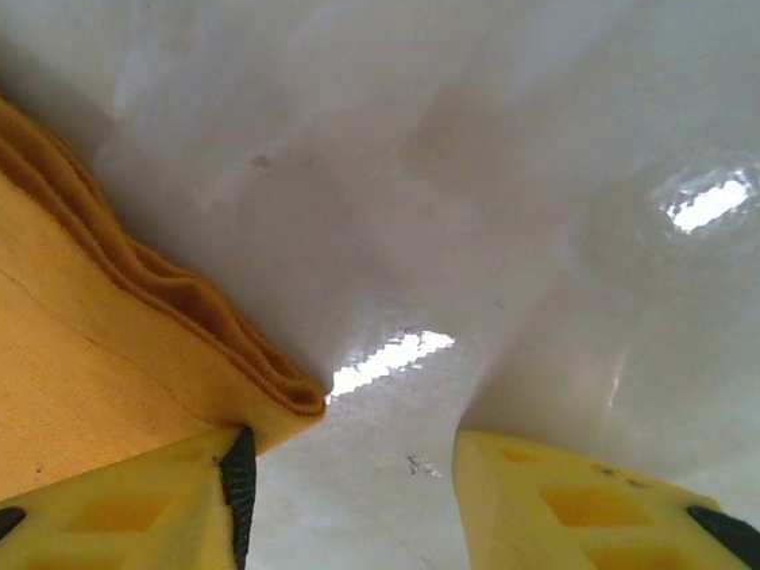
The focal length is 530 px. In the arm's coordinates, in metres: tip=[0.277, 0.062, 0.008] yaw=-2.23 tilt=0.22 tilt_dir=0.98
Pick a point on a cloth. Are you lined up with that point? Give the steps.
Cloth: at (77, 353)
Where the gripper would land: (357, 447)
Gap right in the picture ≈ -0.045 m
Gap up in the picture ≈ 0.019 m
Picture right, in the arm's axes = (cos(yaw), sin(yaw)) = (cos(-2.23), sin(-2.23)) = (-0.612, -0.790)
Picture up, in the arm's axes = (-sin(yaw), cos(yaw)) = (0.790, -0.612)
Move = gap right × picture right + gap up × picture up = -0.045 × (-0.612, -0.790) + 0.019 × (0.790, -0.612) = (0.043, 0.024) m
Goal = tip + move = (0.277, 0.062) + (0.043, 0.024) = (0.320, 0.086) m
Length of the move = √(0.043² + 0.024²) = 0.049 m
Lined up (within 0.02 m)? 0.049 ≥ 0.02, so no
